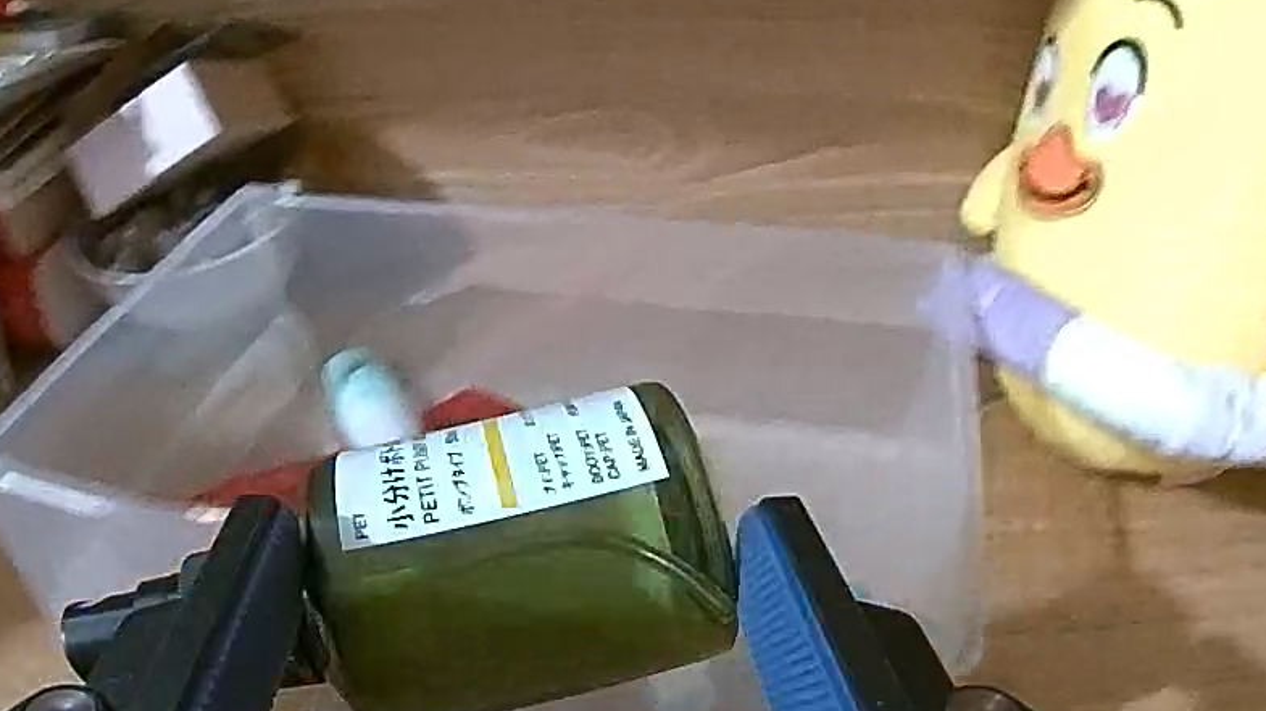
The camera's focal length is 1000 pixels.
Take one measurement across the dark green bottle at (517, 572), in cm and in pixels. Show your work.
Physical size ≈ 3.8 cm
Edges: (482, 419), (548, 702)
Size in the image = sqrt((548 - 482)^2 + (702 - 419)^2) = 291 px
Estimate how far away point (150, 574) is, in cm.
24.5
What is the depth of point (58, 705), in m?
0.07
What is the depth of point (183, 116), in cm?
37.6
